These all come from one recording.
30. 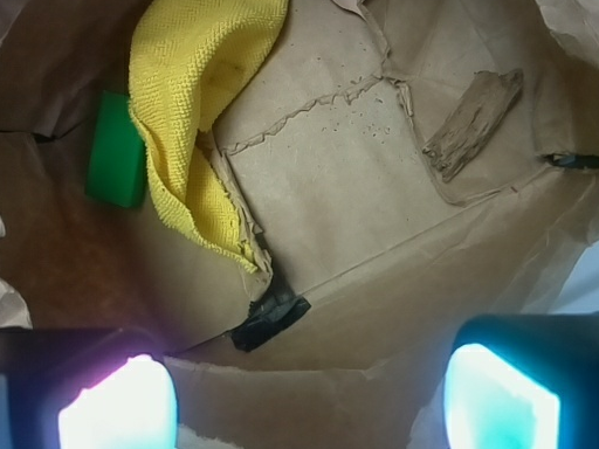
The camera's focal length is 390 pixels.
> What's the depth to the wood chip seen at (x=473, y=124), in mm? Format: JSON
{"estimate_mm": 205}
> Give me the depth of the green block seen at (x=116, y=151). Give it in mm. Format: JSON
{"estimate_mm": 211}
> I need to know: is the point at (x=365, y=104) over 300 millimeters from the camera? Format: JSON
{"estimate": false}
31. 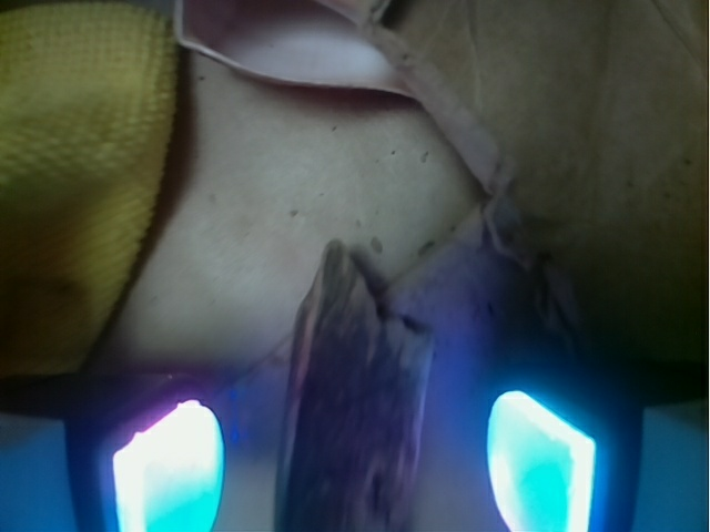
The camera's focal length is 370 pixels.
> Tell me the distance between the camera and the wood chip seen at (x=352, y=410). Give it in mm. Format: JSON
{"estimate_mm": 68}
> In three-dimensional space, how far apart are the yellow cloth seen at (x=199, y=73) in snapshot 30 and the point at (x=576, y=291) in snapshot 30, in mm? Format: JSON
{"estimate_mm": 234}
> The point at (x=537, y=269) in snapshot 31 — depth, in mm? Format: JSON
{"estimate_mm": 67}
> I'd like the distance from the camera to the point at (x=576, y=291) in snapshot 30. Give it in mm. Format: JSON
{"estimate_mm": 211}
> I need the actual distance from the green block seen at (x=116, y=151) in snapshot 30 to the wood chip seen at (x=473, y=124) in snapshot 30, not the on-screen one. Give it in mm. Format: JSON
{"estimate_mm": 196}
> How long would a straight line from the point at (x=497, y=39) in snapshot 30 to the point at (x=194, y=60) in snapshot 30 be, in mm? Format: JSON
{"estimate_mm": 159}
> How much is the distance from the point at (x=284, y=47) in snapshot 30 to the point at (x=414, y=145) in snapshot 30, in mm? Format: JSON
{"estimate_mm": 92}
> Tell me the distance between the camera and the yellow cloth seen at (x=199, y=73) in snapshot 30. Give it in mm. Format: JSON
{"estimate_mm": 182}
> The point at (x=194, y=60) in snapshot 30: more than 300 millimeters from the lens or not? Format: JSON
{"estimate": false}
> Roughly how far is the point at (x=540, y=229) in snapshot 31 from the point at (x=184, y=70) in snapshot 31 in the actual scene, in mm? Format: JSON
{"estimate_mm": 75}
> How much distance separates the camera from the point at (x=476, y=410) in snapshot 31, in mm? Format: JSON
{"estimate_mm": 70}
